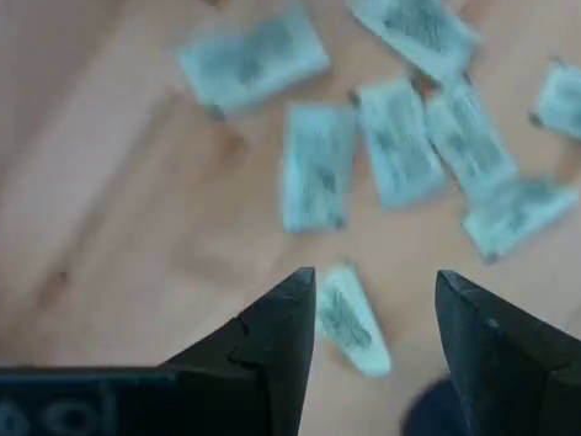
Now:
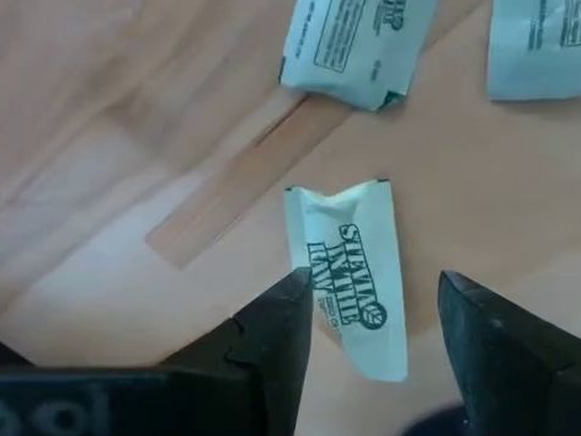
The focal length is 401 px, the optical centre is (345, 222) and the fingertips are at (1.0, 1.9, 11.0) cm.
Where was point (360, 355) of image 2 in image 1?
[360, 363]
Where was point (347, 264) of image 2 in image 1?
[343, 313]
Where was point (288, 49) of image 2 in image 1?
[284, 213]
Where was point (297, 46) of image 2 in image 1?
[288, 210]
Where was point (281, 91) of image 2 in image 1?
[284, 232]
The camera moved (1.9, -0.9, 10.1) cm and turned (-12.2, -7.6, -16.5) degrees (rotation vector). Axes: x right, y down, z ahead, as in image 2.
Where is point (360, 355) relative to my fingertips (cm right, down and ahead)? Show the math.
Match in image 1: (360, 363)
Lens distortion: small
Without the rotation = (360, 363) rotated by (12.2, 7.6, 16.5) degrees = (384, 280)
Parallax in y = 280 - 355 = -75 px
Pixels from centre = 280 - 222 = 58 px
Depth = (focal length * move down - pixels from centre * move ahead) / parallax = (401 * (-0.9) - 58 * 10.1) / (-75) = (-360.9 - 585.8) / (-75) = -946.7 / (-75) = 12.6 cm
Right of the camera = (x - centre x) * depth / focal length = (360 - 345) * 12.6 / 401 = 0.5 cm
Down from the camera = (y - centre y) * depth / focal length = (355 - 222) * 12.6 / 401 = 4.2 cm
From the fingertips = (right, down, depth) - fingertips = (0.5, 4.2, 12.6) - (1.0, 1.9, 11.0) = (-0.5, 2.3, 1.6) cm
Between the fingers? no
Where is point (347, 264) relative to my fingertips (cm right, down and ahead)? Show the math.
Match in image 1: (343, 313)
Lens distortion: small
Without the rotation = (343, 313) rotated by (12.2, 7.6, 16.5) degrees = (382, 231)
Parallax in x = 382 - 347 = 35 px
Pixels from centre = 382 - 345 = 37 px
Depth = (focal length * move right - pixels from centre * move ahead) / parallax = (401 * 1.9 - 37 * 10.1) / 35 = (761.9 - 373.7) / 35 = 388.2 / 35 = 11.1 cm
Right of the camera = (x - centre x) * depth / focal length = (347 - 345) * 11.1 / 401 = 0.1 cm
Down from the camera = (y - centre y) * depth / focal length = (264 - 222) * 11.1 / 401 = 1.2 cm
From the fingertips = (right, down, depth) - fingertips = (0.1, 1.2, 11.1) - (1.0, 1.9, 11.0) = (-0.9, -0.7, 0.1) cm
Between the fingers? yes
